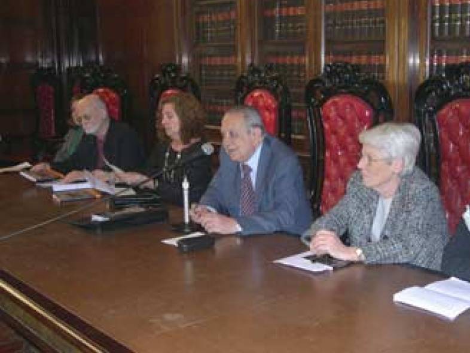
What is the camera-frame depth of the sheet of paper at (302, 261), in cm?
201.0
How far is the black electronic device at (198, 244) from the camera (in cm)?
220.7
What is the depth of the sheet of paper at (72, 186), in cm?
327.3
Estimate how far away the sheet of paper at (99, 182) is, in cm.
330.5
